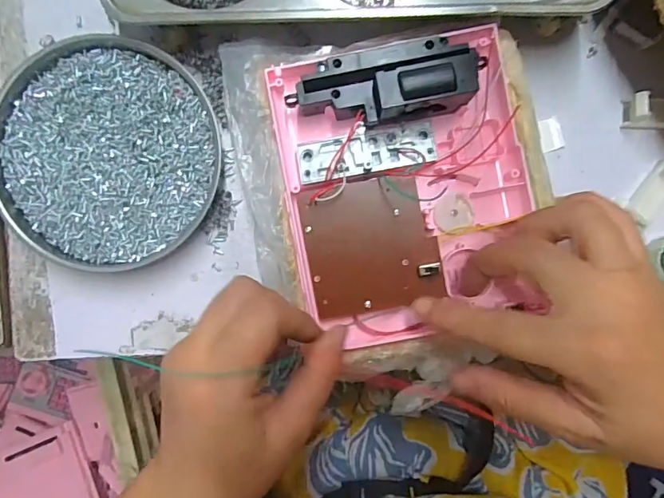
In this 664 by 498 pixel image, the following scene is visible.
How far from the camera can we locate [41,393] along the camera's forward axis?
81.8cm

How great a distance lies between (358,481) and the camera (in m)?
0.332

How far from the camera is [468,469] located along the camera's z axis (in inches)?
12.93

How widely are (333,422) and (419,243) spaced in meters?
0.183

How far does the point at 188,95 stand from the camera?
0.276 m

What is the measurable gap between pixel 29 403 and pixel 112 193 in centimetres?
73.5

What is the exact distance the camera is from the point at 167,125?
0.284m

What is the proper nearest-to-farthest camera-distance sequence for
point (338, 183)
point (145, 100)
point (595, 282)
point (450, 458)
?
1. point (595, 282)
2. point (338, 183)
3. point (145, 100)
4. point (450, 458)

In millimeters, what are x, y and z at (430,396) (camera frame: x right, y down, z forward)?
(58, 87, 270)

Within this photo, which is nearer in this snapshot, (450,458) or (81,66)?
(81,66)

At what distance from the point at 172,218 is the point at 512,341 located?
0.671 feet

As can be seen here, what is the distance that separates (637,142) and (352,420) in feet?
0.931

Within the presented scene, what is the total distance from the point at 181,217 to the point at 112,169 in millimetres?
53

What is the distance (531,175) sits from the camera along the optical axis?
252 mm

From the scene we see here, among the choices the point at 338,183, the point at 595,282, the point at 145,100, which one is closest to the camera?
the point at 595,282

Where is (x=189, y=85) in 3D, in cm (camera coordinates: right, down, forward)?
(-8.5, -9.7, 27.3)

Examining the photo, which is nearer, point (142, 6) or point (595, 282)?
point (595, 282)

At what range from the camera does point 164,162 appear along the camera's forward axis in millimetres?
290

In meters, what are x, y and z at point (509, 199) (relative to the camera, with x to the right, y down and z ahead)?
(0.102, -0.029, 0.262)

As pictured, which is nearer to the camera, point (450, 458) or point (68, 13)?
point (68, 13)

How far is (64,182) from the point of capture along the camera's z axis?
0.277 m

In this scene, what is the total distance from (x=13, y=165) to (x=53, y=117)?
0.037m

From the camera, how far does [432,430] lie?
0.341 meters
